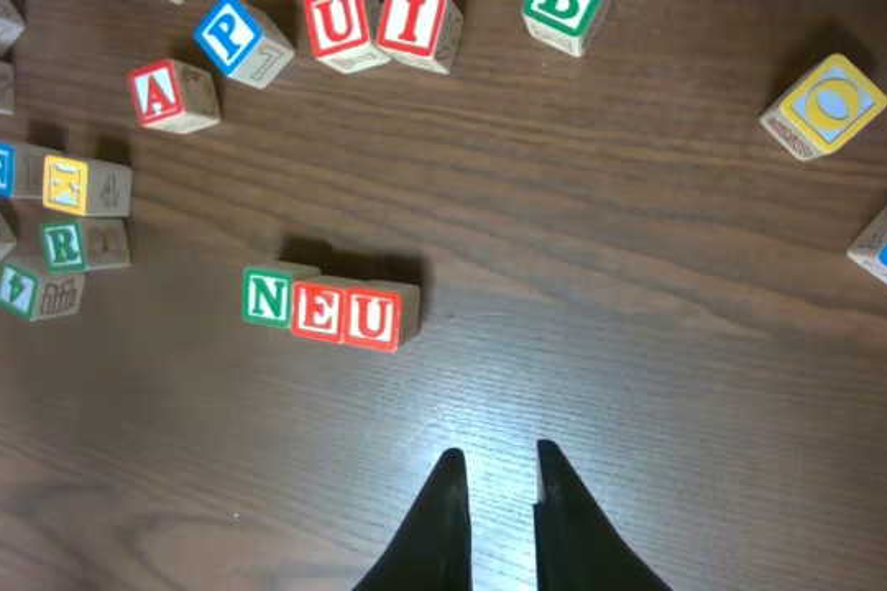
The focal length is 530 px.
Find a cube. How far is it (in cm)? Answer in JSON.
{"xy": [835, 100], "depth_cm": 21.3}
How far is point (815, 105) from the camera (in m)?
0.215
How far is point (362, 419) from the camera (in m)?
0.316
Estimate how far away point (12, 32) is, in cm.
32.6
